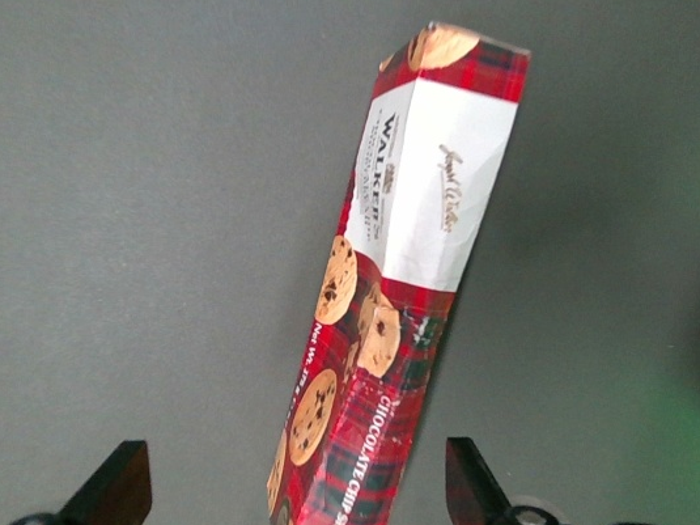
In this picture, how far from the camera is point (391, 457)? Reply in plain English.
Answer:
The picture puts point (391, 457) at a depth of 19.5 centimetres.
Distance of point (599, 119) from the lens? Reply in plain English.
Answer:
From where the picture was taken, point (599, 119) is about 27.7 centimetres away.
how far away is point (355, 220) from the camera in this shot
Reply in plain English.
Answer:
In this image, the depth of point (355, 220) is roughly 25.1 centimetres.
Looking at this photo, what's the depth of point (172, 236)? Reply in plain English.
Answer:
By my estimate, point (172, 236) is 26.2 centimetres from the camera.
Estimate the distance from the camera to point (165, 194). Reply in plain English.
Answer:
The picture puts point (165, 194) at a depth of 25.8 centimetres.
